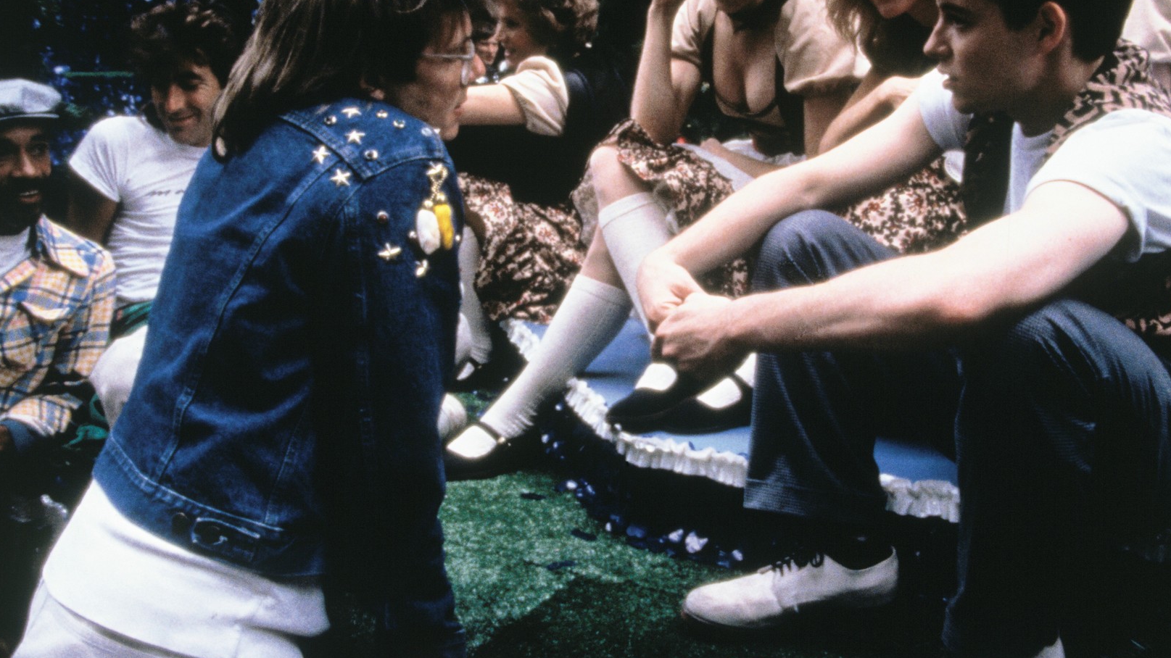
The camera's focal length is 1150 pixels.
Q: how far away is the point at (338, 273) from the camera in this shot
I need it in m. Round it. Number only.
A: 1.10
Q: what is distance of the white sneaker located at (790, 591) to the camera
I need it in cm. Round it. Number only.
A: 156
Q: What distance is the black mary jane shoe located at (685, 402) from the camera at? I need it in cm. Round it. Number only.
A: 192
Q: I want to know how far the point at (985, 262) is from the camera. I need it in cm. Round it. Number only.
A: 120
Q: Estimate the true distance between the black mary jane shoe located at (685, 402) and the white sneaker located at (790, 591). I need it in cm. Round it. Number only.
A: 44
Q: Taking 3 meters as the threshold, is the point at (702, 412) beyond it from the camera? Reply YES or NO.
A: NO
